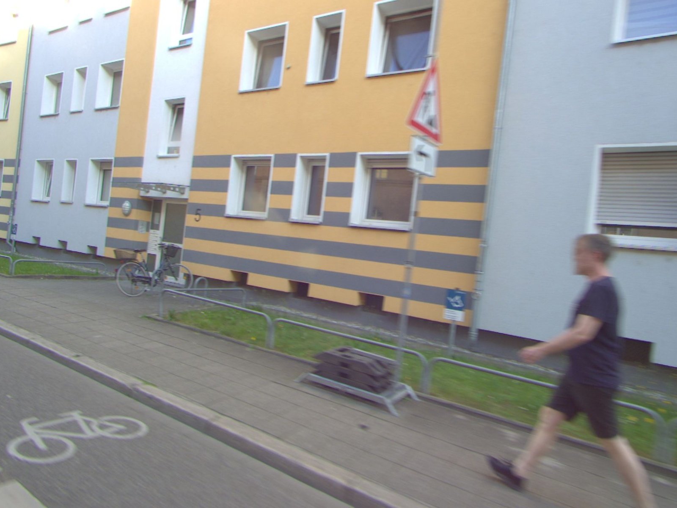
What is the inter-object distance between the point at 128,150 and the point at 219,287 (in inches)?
197

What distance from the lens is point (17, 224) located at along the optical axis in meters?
15.2

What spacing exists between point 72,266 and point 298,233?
8670 millimetres

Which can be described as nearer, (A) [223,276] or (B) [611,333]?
(B) [611,333]

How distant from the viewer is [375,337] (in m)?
7.10

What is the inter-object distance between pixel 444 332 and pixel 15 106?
56.9 feet

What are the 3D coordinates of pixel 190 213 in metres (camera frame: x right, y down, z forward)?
(-3.61, -0.96, 10.43)

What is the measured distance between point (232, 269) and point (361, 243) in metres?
3.35

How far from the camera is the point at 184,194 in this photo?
35.2 feet

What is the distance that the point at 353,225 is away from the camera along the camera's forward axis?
7.91m

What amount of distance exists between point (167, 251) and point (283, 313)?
11.3 ft

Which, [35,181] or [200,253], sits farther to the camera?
[35,181]

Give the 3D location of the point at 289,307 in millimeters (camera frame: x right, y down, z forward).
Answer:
(-1022, 1092, 8838)

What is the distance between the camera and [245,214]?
32.6ft

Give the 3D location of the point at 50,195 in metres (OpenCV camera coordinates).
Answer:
(-9.36, -1.82, 14.08)

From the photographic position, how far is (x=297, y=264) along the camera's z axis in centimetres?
864

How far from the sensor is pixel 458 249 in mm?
6894

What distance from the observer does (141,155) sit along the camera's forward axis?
38.2 feet

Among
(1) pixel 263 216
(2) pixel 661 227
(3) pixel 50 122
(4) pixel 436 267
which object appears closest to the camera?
(2) pixel 661 227

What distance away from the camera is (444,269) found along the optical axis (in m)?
6.98

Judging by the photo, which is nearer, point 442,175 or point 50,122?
point 442,175

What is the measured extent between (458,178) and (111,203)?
995 centimetres

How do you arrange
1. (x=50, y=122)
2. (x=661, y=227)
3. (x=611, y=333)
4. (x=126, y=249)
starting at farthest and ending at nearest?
(x=50, y=122) > (x=126, y=249) > (x=661, y=227) > (x=611, y=333)
